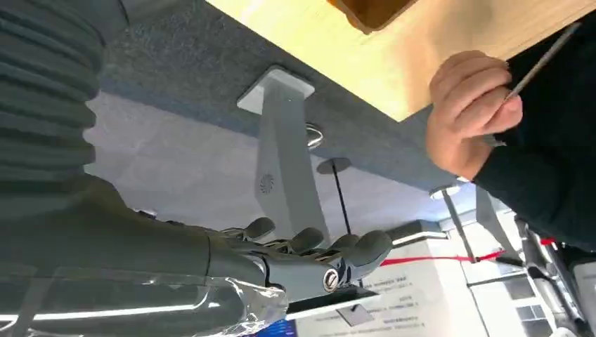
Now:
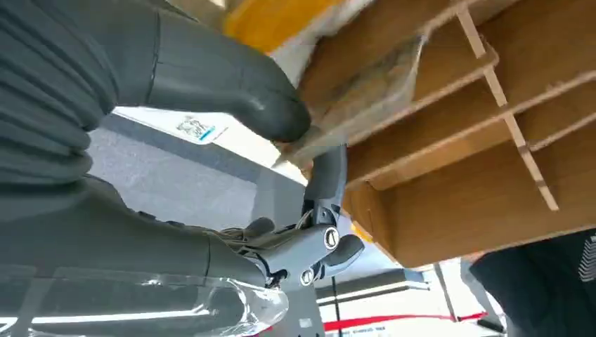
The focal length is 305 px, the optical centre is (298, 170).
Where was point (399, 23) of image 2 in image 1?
out of view
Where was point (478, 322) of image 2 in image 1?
[498, 259]
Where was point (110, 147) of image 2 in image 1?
[110, 112]
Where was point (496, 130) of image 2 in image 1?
out of view
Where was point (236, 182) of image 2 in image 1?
[241, 138]
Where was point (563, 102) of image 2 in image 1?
out of view
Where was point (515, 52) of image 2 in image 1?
out of view
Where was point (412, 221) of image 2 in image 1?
out of view
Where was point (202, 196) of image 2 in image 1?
[210, 158]
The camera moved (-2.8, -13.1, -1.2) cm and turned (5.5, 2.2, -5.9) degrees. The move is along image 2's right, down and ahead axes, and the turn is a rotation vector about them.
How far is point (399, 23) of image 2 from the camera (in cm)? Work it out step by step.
In image 1: out of view, so can't triangulate
Depth by eye ≈ 11.9 cm
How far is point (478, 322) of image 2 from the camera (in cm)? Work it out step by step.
In image 1: (498, 259)
Lens distortion: small
Corrected for the turn = (498, 259) rotated by (-5.5, -2.2, 5.9) degrees = (477, 309)
Disparity in y = 309 − 322 = -13 px
Pixels from centre = 309 − 170 = 139 px
Depth = (focal length × move down − pixels from centre × move ahead) / disparity = (305 × (-13.1) − 139 × (-1.2)) / (-13) = (-3995.5 − (-166.8)) / (-13) = -3828.7 / (-13) = 294.5 cm
